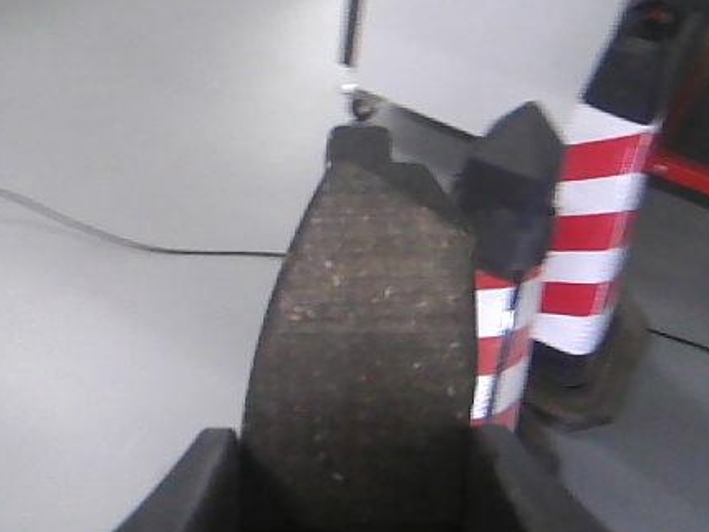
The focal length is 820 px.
Prompt: distance from camera to the spot at (x=143, y=47)? Reply in plain English.
Response: Approximately 2.15 m.

Prompt: Tell me which of the spot at (x=245, y=473) and the spot at (x=641, y=396) is more distant from the lens. Reply in plain English.
Response: It's the spot at (x=641, y=396).

Prompt: Depth to the spot at (x=257, y=55), please. Reply in plain English.
Response: I'd say 2.17 m.

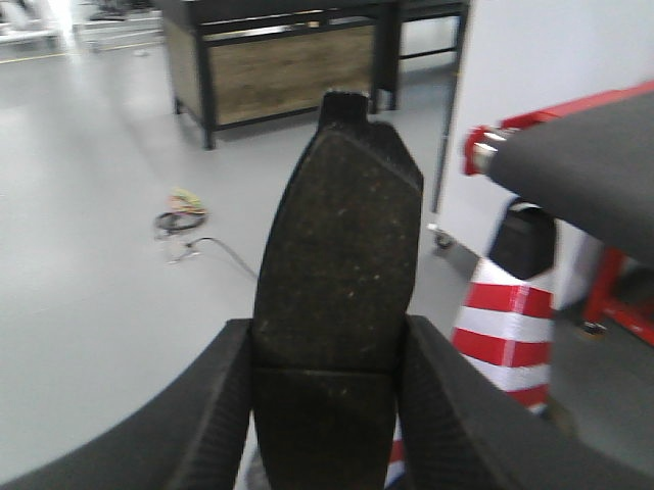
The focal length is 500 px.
Prompt: distance from camera to the conveyor near (x=582, y=174)? Reply in plain English.
Response: Approximately 0.77 m.

Prompt: Tell me which of the spot at (x=145, y=369) and the spot at (x=199, y=216) is more distant from the lens. Reply in plain English.
Response: It's the spot at (x=199, y=216).

Prompt: Depth to the spot at (x=595, y=300), please. Reply in plain English.
Response: I'd say 1.48 m.

